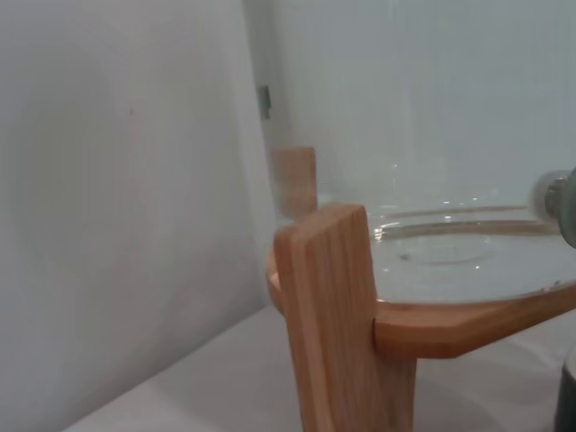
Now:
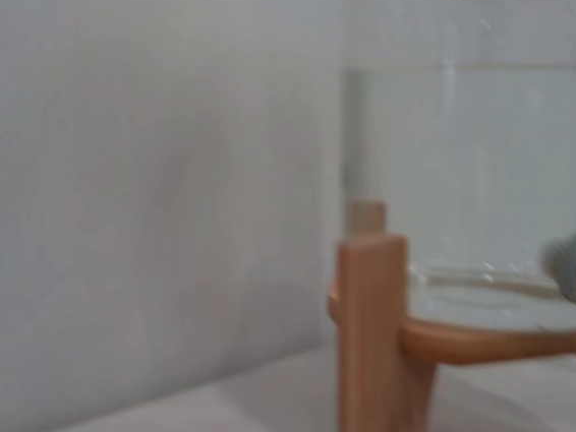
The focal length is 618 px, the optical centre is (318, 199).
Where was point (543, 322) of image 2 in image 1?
[544, 279]
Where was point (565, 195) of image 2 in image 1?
[558, 116]
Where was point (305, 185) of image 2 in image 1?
[211, 127]
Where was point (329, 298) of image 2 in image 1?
[268, 280]
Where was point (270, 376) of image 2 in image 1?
[210, 357]
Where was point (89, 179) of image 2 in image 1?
out of view
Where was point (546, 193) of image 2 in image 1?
[535, 116]
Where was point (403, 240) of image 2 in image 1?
[361, 212]
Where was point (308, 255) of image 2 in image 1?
[230, 207]
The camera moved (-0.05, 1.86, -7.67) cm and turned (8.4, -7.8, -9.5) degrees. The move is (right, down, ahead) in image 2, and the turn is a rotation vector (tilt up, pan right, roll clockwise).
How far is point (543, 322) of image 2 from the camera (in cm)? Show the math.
Match in image 1: (544, 279)
Lens distortion: small
Corrected for the turn = (544, 279) rotated by (-8.4, 7.8, 9.5) degrees = (629, 429)
Parallax in y = 429 − 322 = 107 px
Pixels from centre = 429 − 199 = 230 px
Depth = (focal length × move down − pixels from centre × move ahead) / parallax = (618 × 1.86 − 230 × (-7.67)) / 107 = (1149.48 − (-1764.1)) / 107 = 2913.58 / 107 = 27.2 cm
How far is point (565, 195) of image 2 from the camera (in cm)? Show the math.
Match in image 1: (558, 116)
Lens distortion: small
Corrected for the turn = (558, 116) rotated by (-8.4, 7.8, 9.5) degrees = (663, 255)
Parallax in x = 663 − 565 = 98 px
Pixels from centre = 663 − 318 = 345 px
Depth = (focal length × move right − pixels from centre × move ahead) / parallax = (618 × (-0.05) − 345 × (-7.67)) / 98 = (-30.9 − (-2646.15)) / 98 = 2615.25 / 98 = 26.7 cm
